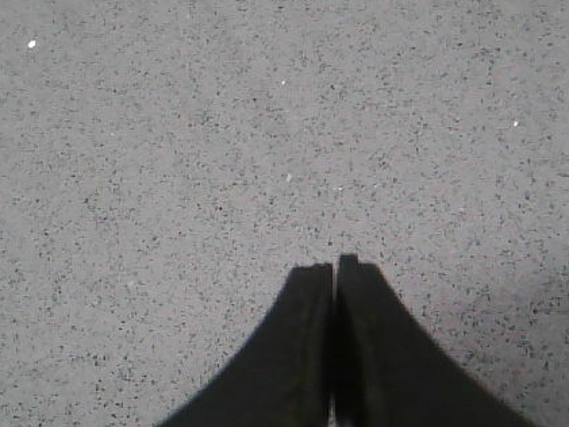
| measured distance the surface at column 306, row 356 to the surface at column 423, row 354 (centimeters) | 1.5 |
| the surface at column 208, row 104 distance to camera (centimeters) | 47.1 |
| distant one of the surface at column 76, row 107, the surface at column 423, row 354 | surface at column 76, row 107 |
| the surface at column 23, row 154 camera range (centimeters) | 51.5 |
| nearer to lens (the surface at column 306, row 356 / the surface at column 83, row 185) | surface at column 306, row 356 |
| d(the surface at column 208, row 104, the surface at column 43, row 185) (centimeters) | 13.4 |
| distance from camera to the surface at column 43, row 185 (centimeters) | 49.6 |
